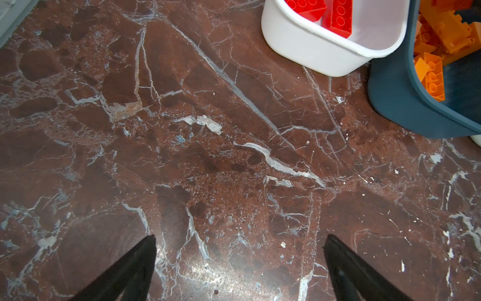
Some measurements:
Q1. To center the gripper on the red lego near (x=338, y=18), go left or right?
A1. Right

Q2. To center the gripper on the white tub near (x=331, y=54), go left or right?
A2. Right

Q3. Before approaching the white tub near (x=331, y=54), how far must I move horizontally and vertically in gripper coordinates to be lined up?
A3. 10.7 cm right, then 9.2 cm up

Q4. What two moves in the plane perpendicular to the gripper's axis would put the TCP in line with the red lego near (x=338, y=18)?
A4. 13.7 cm right, then 13.4 cm up

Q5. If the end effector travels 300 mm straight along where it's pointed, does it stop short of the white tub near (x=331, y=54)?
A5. No

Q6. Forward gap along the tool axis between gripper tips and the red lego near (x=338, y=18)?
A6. About 21.6 cm

